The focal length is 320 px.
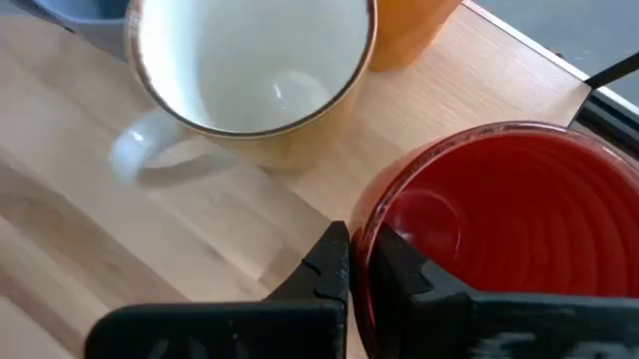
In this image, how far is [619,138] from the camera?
274 mm

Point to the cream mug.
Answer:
(250, 69)

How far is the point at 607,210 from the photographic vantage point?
10.9 centimetres

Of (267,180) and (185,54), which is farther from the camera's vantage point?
(267,180)

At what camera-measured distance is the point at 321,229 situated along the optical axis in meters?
0.269

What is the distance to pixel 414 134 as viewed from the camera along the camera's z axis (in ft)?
0.771

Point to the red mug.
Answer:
(499, 229)

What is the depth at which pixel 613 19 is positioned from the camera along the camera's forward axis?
1.228 metres

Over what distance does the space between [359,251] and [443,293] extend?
0.029m

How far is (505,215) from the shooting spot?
0.136 m

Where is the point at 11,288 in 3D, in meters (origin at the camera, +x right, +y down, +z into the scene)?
(-0.254, 0.088, 0.260)

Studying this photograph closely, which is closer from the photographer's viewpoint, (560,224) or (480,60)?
(560,224)

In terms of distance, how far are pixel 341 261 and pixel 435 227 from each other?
90 mm

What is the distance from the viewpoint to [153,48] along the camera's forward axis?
0.388ft

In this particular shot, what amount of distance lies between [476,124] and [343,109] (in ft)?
0.503

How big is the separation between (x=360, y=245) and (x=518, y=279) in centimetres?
8.6

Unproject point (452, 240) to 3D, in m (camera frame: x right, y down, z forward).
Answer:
(0.059, 0.029, 0.151)

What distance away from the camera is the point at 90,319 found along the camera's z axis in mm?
257

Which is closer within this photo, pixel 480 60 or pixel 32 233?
pixel 480 60
